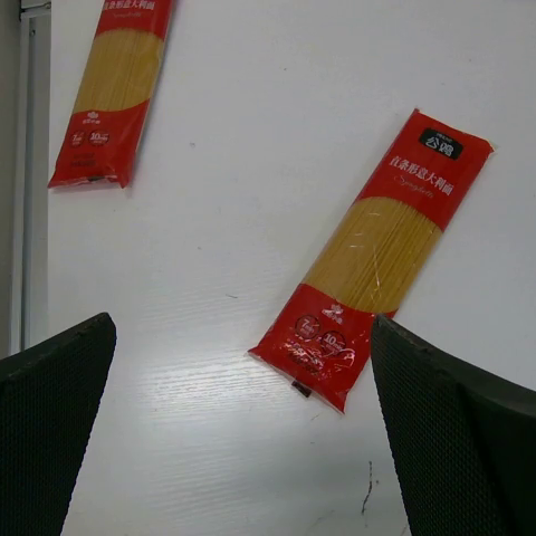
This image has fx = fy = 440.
Which way should the red-ended pack at (x=106, y=123) slide to reach the nearer side edge of the photo, right or left? Left
To swap the places of the spaghetti pack at (x=370, y=262) and the red-ended pack at (x=106, y=123), which way in the image must the red-ended pack at (x=106, y=123) move, right or left? Right
If the picture were flipped upside down, would the red-ended pack at (x=106, y=123) be below the spaghetti pack at (x=370, y=262)? Yes
Which vertical line of a 3x3 composition grid lies closer to the spaghetti pack at (x=370, y=262): left or right? Right
